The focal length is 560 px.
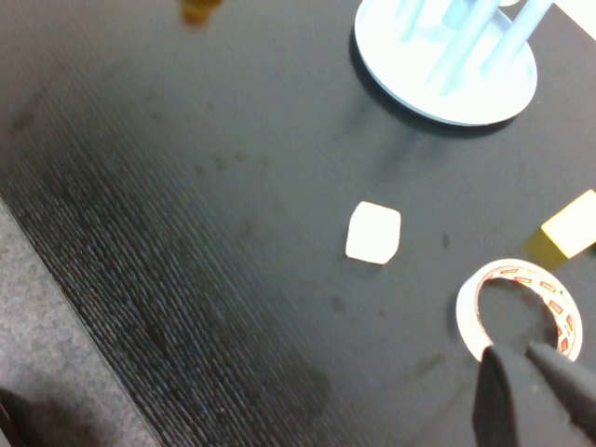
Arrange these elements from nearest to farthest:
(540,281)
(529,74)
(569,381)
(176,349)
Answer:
(569,381), (176,349), (540,281), (529,74)

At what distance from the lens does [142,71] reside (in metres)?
0.468

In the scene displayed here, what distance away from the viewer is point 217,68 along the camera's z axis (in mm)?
487

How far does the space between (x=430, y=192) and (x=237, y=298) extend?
0.193 m

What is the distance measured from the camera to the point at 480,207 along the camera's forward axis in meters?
0.480

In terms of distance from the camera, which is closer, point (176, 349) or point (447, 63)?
point (176, 349)

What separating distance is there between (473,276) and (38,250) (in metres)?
0.311

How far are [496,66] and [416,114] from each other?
0.100m

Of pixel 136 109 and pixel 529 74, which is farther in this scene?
pixel 529 74

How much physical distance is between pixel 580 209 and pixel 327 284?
0.220 metres

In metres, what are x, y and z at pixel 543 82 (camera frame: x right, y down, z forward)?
(0.253, -0.148, 0.568)

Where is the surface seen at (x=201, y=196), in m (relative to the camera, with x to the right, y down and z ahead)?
(-0.068, -0.026, 0.426)

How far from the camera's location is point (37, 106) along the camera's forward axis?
43.1cm

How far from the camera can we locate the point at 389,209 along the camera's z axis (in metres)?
0.458

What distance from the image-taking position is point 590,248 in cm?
48.5

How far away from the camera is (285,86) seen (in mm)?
494

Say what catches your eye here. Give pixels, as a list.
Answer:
- tape ring [470,312]

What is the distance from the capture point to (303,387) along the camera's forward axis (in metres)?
0.375
